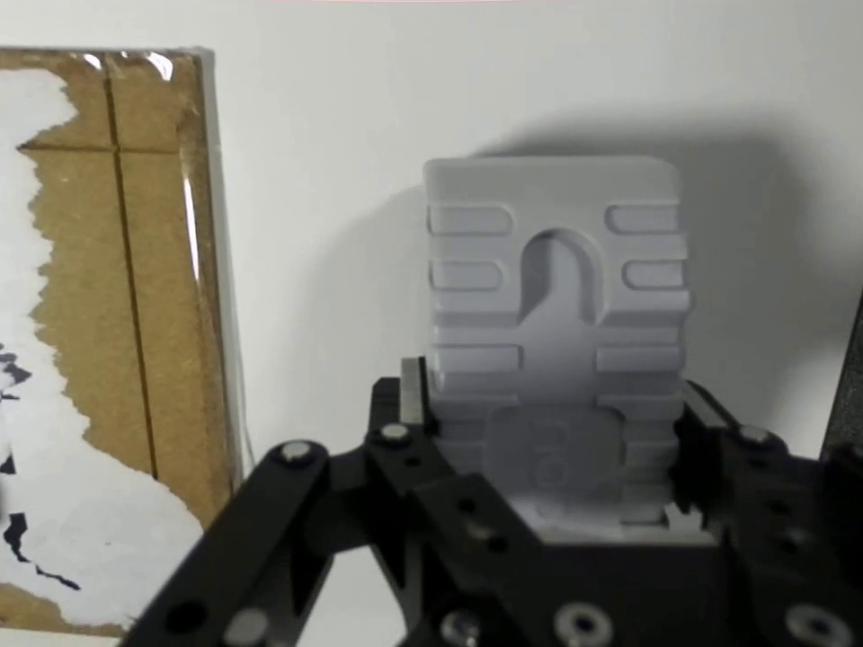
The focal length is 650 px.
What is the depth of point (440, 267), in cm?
13.1
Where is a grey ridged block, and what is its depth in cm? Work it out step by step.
Pixel: (557, 250)
Edges: (556, 157), (560, 529)
Span in pixels = sqrt((560 - 556)**2 + (529 - 157)**2) = 372 px
Actual span ~ 8.0 cm
Distance = focal length * actual span / span in pixels = 650 * 8.0 / 372 = 14.0 cm
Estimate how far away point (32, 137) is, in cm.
18.7
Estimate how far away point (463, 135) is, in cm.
18.0
